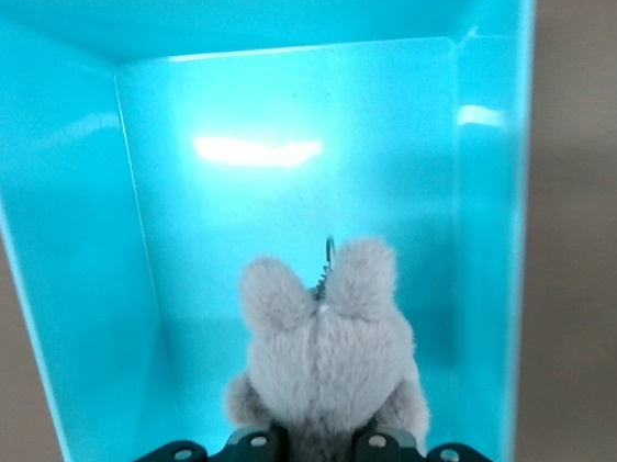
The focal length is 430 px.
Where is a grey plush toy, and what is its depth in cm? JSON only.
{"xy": [333, 367], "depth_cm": 12.9}
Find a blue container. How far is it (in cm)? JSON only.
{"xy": [161, 164], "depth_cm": 28.6}
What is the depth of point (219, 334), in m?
0.317
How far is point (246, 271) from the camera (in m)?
0.138
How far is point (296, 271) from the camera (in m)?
0.301
